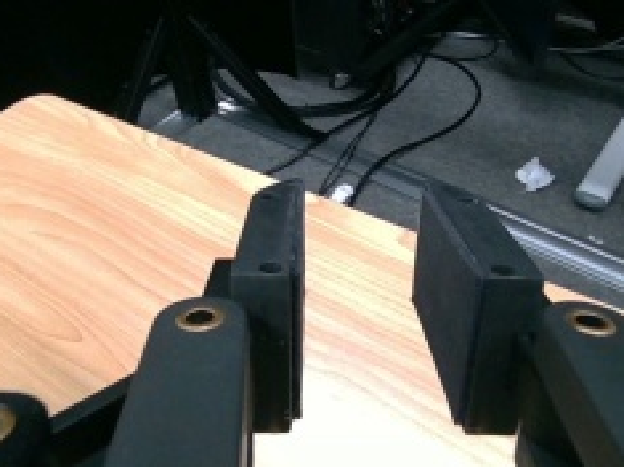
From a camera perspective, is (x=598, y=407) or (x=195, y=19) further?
(x=195, y=19)

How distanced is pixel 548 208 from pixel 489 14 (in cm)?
72.8

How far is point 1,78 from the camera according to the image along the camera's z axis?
1.164 meters

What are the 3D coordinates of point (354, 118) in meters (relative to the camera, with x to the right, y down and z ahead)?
(0.117, -0.318, 1.574)

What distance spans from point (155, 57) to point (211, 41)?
0.141 m

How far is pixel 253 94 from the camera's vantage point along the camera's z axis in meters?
1.430

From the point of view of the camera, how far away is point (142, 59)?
1.369 m

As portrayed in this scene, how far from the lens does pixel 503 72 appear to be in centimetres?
167.0

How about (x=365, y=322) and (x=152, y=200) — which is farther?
(x=152, y=200)

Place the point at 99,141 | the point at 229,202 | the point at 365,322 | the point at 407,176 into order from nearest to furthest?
the point at 365,322
the point at 229,202
the point at 99,141
the point at 407,176

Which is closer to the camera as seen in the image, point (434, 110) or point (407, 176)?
point (407, 176)

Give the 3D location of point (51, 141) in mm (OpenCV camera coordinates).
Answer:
(-228, -81, 503)

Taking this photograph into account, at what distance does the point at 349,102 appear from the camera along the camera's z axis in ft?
5.204

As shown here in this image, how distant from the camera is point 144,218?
42.3 centimetres

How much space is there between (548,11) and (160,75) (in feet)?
3.580

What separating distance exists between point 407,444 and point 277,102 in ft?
4.104

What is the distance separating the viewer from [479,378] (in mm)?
79

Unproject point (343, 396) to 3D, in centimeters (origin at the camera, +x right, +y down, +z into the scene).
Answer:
(1.7, 8.7, 31.0)

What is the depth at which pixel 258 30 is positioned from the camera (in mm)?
1567

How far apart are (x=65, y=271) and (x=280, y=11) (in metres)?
1.275

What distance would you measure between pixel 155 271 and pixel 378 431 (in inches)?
7.12

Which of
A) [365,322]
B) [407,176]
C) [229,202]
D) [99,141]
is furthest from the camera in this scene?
[407,176]

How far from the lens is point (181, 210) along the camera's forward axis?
0.425m
